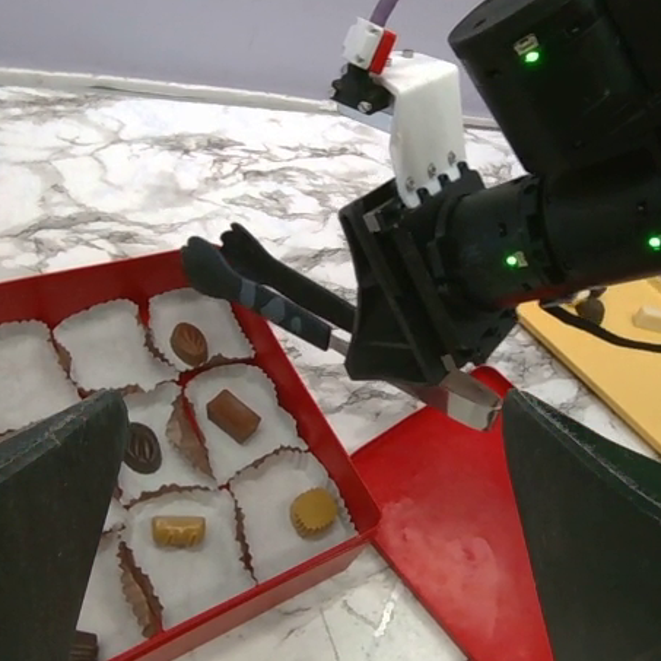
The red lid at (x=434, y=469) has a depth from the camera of 484mm.
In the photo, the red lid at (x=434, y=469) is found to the right of the gripper.
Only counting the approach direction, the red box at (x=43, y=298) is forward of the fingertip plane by 215mm.
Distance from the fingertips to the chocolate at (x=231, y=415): 305mm.
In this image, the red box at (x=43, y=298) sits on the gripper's left.
